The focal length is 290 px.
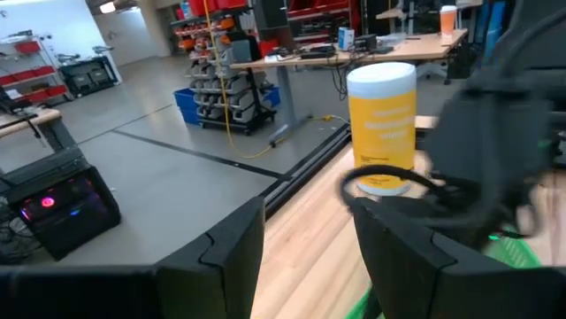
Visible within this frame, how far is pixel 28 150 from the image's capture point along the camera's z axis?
243.1cm

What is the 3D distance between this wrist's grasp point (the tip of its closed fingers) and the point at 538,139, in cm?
14.0

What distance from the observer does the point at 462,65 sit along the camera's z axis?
6.142ft

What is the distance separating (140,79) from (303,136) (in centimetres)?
479.7

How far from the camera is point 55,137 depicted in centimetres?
194.9

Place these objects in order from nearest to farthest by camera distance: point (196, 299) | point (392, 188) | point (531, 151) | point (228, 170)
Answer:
point (196, 299) < point (531, 151) < point (392, 188) < point (228, 170)

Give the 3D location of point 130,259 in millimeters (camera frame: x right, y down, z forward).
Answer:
(-964, 603, 1768)

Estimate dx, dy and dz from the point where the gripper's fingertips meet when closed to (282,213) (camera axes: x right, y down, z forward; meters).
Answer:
(-0.015, 0.075, 0.423)

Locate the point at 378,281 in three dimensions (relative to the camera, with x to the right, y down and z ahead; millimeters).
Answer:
(28, 36, 87)

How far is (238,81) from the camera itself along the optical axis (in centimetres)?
293.6

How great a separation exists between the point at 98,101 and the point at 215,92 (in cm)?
367.1

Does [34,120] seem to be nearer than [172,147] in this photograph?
Yes

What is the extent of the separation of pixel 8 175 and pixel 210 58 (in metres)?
1.851

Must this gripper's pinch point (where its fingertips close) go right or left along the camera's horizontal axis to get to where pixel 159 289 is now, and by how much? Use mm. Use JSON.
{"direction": "left", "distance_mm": 26}

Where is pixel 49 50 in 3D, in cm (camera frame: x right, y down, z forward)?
(-426.3, -201.8, 511.0)

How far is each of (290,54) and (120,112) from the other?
3.636 meters

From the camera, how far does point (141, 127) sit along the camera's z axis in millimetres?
4147

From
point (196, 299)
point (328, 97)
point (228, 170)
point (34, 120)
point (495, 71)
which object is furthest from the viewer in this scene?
point (328, 97)

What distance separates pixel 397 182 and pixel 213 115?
312.4 cm

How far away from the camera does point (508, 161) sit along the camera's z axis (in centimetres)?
16.2

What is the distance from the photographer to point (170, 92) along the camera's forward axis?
5.234 metres

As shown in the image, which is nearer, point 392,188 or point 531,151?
point 531,151

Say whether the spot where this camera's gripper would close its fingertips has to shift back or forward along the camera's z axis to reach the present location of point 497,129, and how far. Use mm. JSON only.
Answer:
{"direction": "forward", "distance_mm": 59}

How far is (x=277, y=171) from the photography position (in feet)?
7.710

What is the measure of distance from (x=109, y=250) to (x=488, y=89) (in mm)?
2221

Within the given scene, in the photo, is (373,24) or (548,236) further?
(373,24)

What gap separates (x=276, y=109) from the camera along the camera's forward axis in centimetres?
355.2
